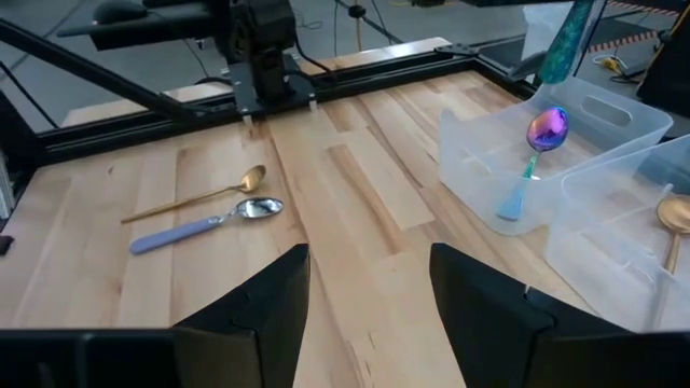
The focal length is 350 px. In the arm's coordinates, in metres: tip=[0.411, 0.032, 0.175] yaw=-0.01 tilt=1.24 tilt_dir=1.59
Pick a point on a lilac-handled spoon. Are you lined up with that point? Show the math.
Lilac-handled spoon: at (205, 225)
Spot straight below the gripper: below the picture
Error right in the picture ≈ -0.175 m
Error up in the picture ≈ 0.197 m
Picture right, in the arm's axes = (cos(yaw), sin(yaw)) = (cos(-0.01), sin(-0.01)) = (1.000, -0.010)
Picture up, in the arm's axes = (-sin(yaw), cos(yaw)) = (0.010, 1.000)
Move = error right * picture right + error up * picture up = -0.175 * (1.000, -0.010) + 0.197 * (0.010, 1.000) = (-0.173, 0.199) m
Goal = tip + move = (0.411, 0.032) + (-0.173, 0.199) = (0.238, 0.231) m
Distance to move = sqrt((-0.173)^2 + 0.199^2) = 0.264 m
Lined up (within 0.02 m)? 0.264 >= 0.02, so no
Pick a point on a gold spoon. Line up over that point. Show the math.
Gold spoon: at (253, 178)
Spot straight below the gripper: below the picture
Error right in the picture ≈ -0.133 m
Error up in the picture ≈ 0.264 m
Picture right, in the arm's axes = (cos(yaw), sin(yaw)) = (cos(-0.01), sin(-0.01)) = (1.000, -0.010)
Picture up, in the arm's axes = (-sin(yaw), cos(yaw)) = (0.010, 1.000)
Move = error right * picture right + error up * picture up = -0.133 * (1.000, -0.010) + 0.264 * (0.010, 1.000) = (-0.130, 0.265) m
Goal = tip + move = (0.411, 0.032) + (-0.130, 0.265) = (0.281, 0.297) m
Distance to move = sqrt((-0.130)^2 + 0.265^2) = 0.295 m
Lined up to begin with (within 0.02 m)? 0.295 >= 0.02, so no
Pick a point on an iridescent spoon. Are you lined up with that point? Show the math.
Iridescent spoon: at (530, 162)
Spot straight below the gripper: below the picture
Error right in the picture ≈ 0.193 m
Error up in the picture ≈ 0.267 m
Picture right, in the arm's axes = (cos(yaw), sin(yaw)) = (cos(-0.01), sin(-0.01)) = (1.000, -0.010)
Picture up, in the arm's axes = (-sin(yaw), cos(yaw)) = (0.010, 1.000)
Move = error right * picture right + error up * picture up = 0.193 * (1.000, -0.010) + 0.267 * (0.010, 1.000) = (0.196, 0.265) m
Goal = tip + move = (0.411, 0.032) + (0.196, 0.265) = (0.607, 0.297) m
Distance to move = sqrt(0.196^2 + 0.265^2) = 0.330 m
Lined up (within 0.02 m)? 0.330 >= 0.02, so no
